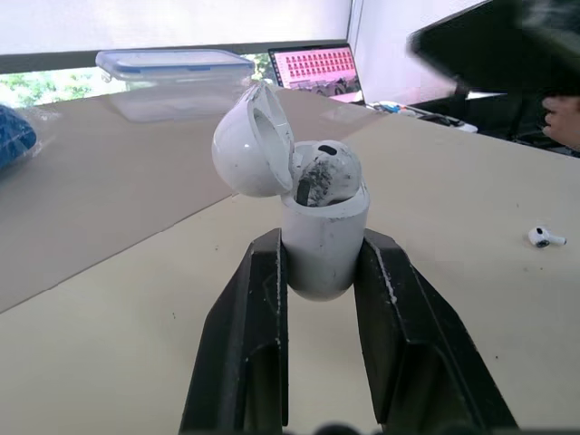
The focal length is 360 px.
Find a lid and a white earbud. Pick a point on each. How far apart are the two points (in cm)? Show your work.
Lid: pixel (131, 65), depth ≈ 43.8 cm
White earbud: pixel (540, 237), depth ≈ 28.5 cm
Difference across the image ≈ 44.8 cm
Depth difference = 43.8 − 28.5 = 15.3 cm
Straight-line distance = √(difference across the image² + depth difference²) = √(44.8² + 15.3²) = 47.3 cm
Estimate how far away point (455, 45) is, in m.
0.117
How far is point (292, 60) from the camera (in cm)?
101.5
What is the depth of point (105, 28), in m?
0.703
